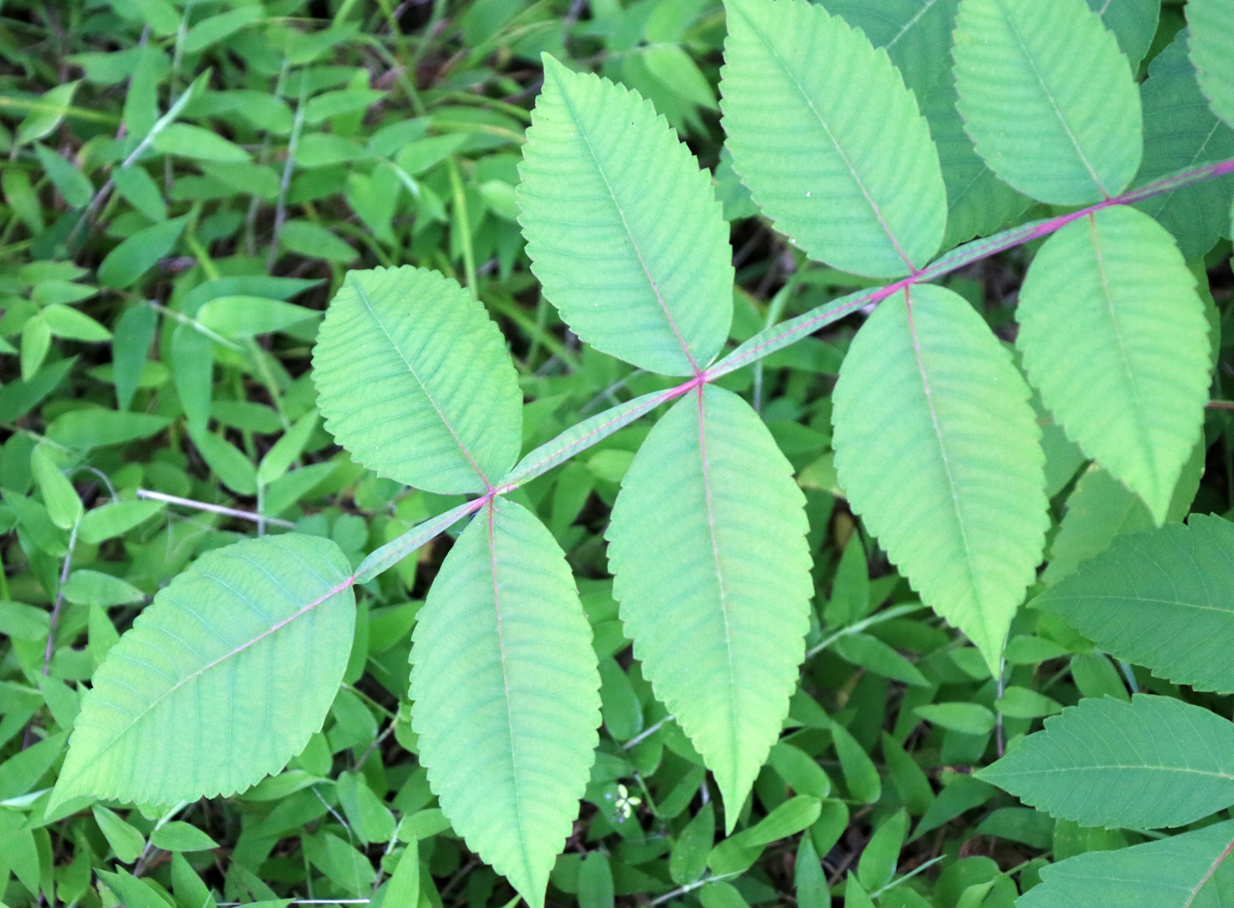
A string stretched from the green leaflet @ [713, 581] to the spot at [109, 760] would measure 5.6 inches.
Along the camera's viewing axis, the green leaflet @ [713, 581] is 12.7 inches out.
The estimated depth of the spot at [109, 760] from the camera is 12.8 inches.
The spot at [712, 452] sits 13.0 inches from the camera.
